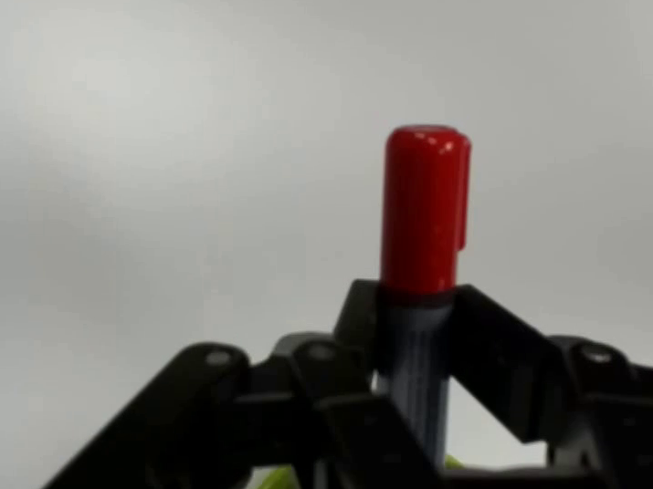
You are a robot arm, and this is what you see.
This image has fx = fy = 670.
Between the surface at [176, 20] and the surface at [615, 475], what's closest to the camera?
surface at [615, 475]
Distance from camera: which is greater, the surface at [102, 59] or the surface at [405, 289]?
surface at [102, 59]
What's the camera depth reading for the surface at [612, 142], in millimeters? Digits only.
366
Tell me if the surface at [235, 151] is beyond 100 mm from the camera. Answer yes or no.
Yes
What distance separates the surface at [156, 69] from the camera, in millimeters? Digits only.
358
